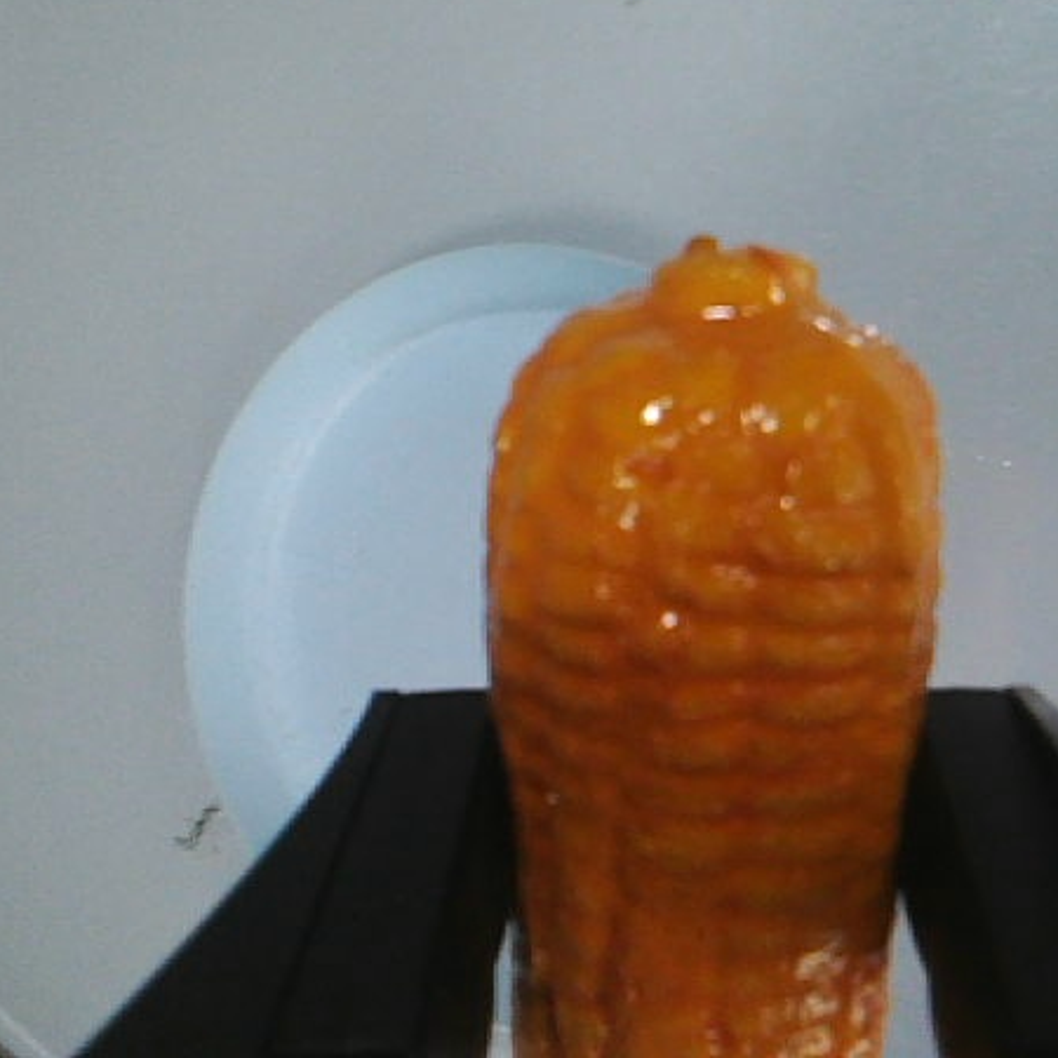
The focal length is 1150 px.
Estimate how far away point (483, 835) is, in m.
0.096
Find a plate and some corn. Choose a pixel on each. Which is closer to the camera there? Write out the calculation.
Plate: at (332, 581), depth ≈ 30.8 cm
Corn: at (715, 523), depth ≈ 9.2 cm
Comparison: 9.2 < 30.8
Closer to the camera: corn
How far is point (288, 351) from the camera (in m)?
0.313
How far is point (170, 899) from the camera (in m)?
0.320
